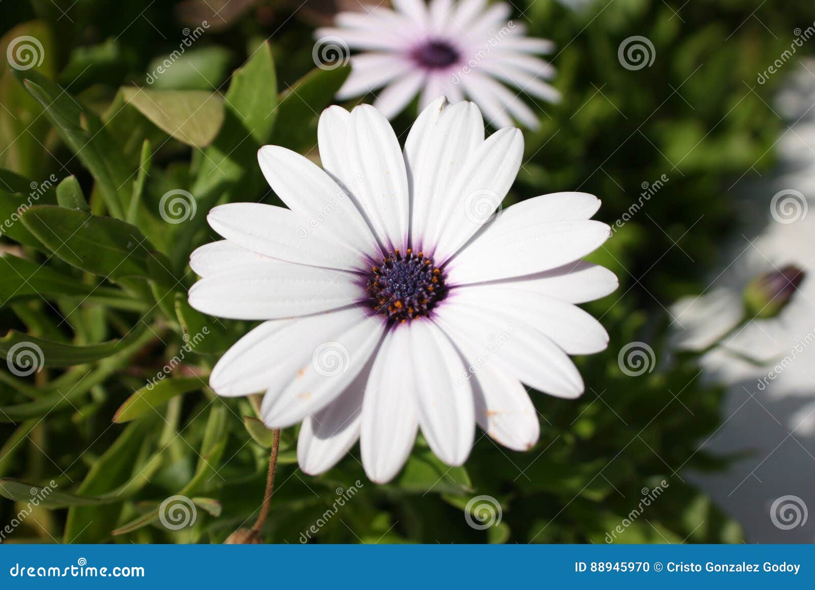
The green leaf at (82,138) lies at a distance from the plant stem at (269,481) of about 6.9 centimetres.
The camera sees the white petal at (274,292) at a depth of 14.6 centimetres.
Relative to the camera, the flower bud at (771,291) sits at a depth of 19.7 centimetres.
Of the plant stem at (269,481) and the green leaf at (82,138), the one farther from the camera is the green leaf.
Point (10,436) and the blue-purple disc florets at (405,286) differ in depth, and the closer of them is the blue-purple disc florets at (405,286).
Comparing how far point (683,375) and point (385,307) are from the camera, the farther is point (683,375).
The depth at point (685,290) is 26.6 centimetres.
